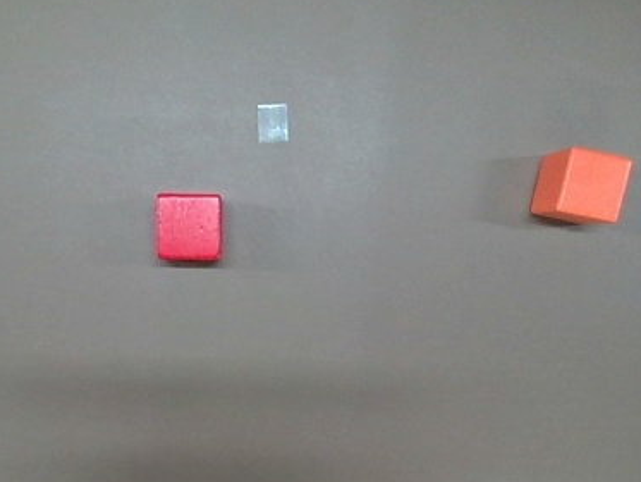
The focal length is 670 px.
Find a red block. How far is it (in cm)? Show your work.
Position in the image: (189, 228)
Endpoints: (189, 191), (189, 264)
Size in pixels = 264 - 191 = 73 px
Physical size ~ 5.3 cm
Distance = focal length * physical size / size in pixels = 670 * 5.3 / 73 = 48.6 cm
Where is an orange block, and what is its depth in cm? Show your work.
Position in the image: (579, 185)
Endpoints: (534, 178), (624, 195)
Size in pixels = sqrt((624 - 534)**2 + (195 - 178)**2) = 92 px
Physical size ~ 6.7 cm
Distance = focal length * physical size / size in pixels = 670 * 6.7 / 92 = 48.8 cm
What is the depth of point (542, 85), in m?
0.532
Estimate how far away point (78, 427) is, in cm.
57.3
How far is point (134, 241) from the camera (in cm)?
54.8
